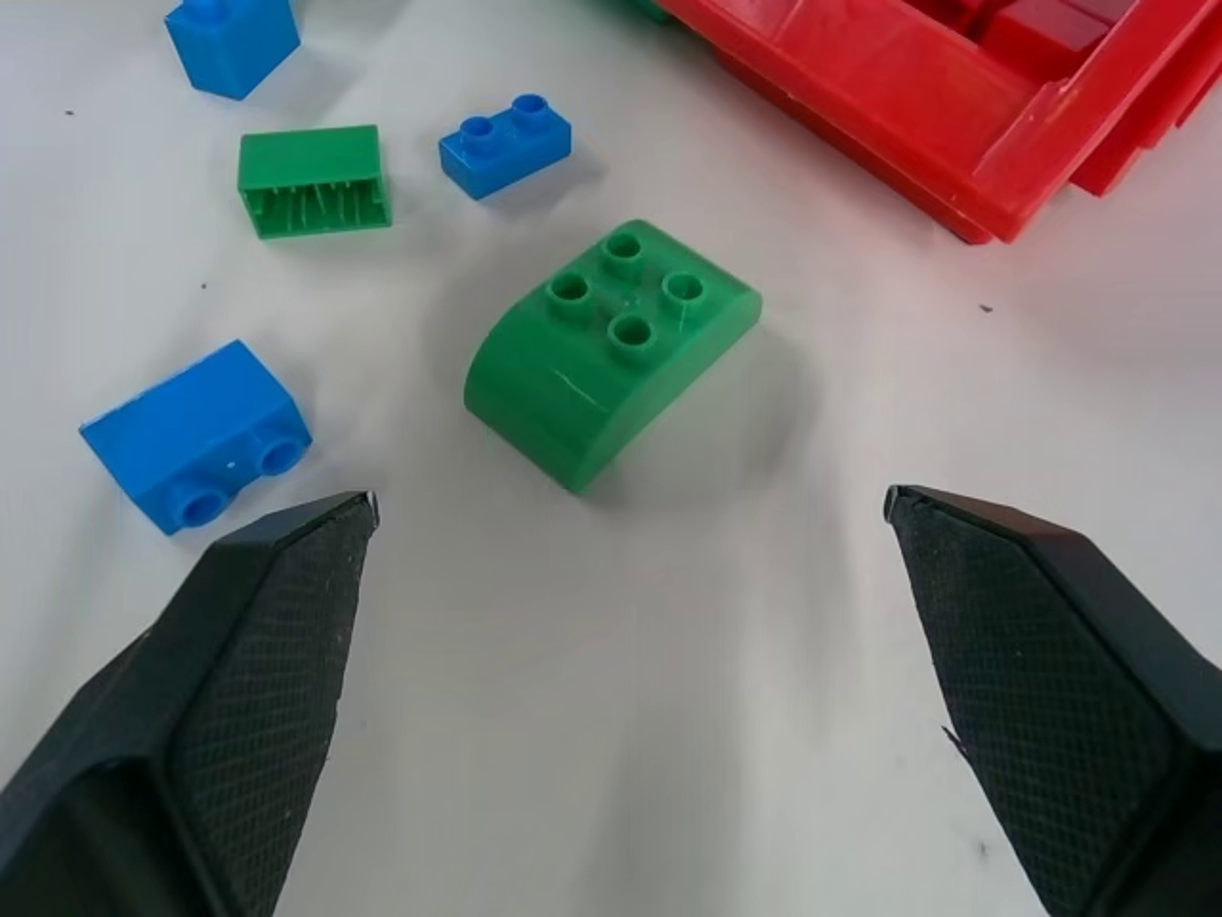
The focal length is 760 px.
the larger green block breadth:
3.7 cm
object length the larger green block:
5.8 cm
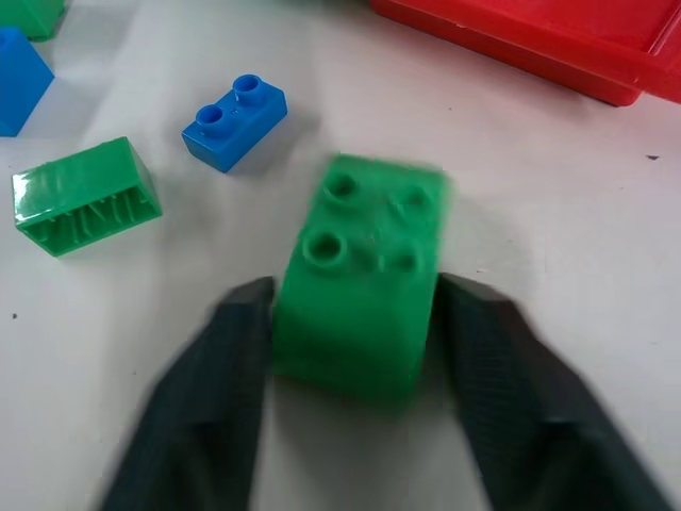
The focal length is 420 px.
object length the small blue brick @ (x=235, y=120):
3.5 cm
